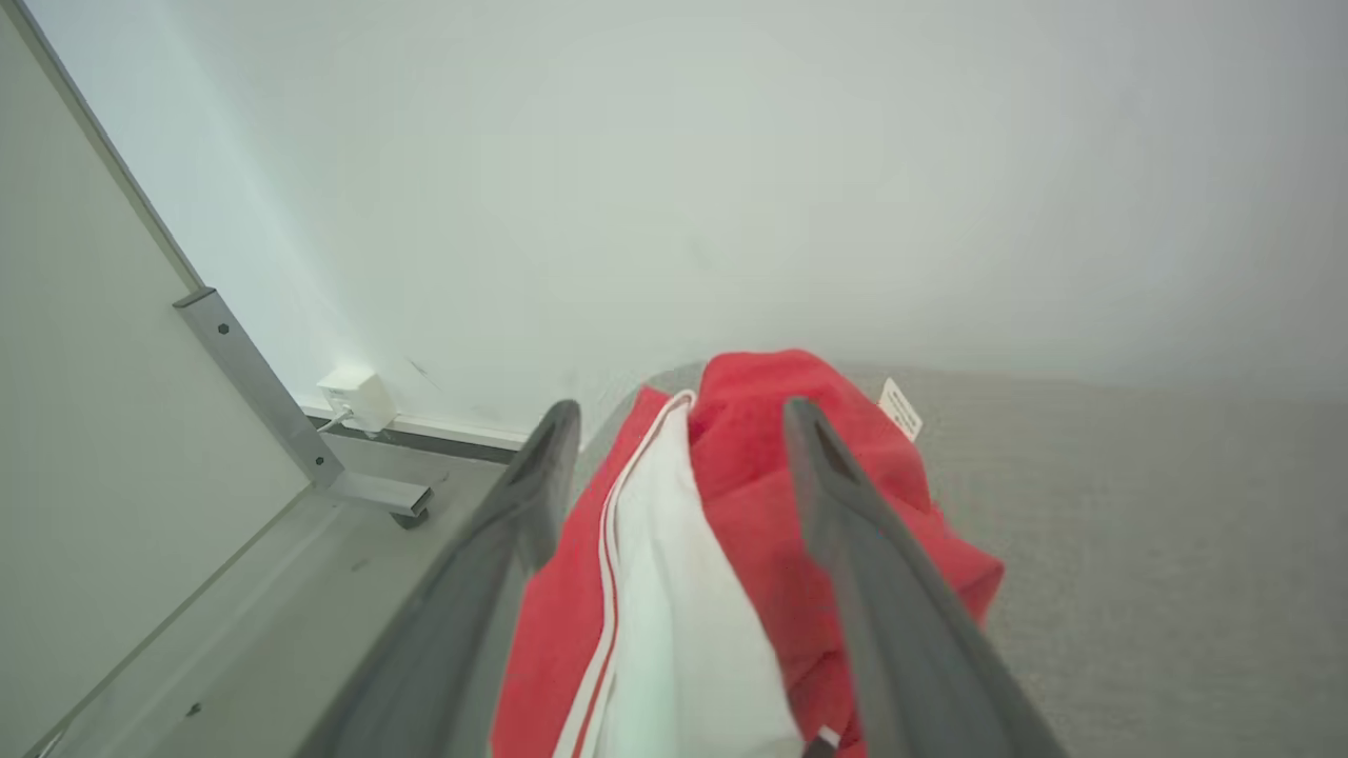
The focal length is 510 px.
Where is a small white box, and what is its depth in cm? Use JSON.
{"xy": [353, 387], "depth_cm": 77.3}
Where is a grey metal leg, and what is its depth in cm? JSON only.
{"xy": [381, 493], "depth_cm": 72.3}
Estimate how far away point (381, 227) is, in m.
0.609
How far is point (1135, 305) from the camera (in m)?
0.389
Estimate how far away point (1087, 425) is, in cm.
29.8
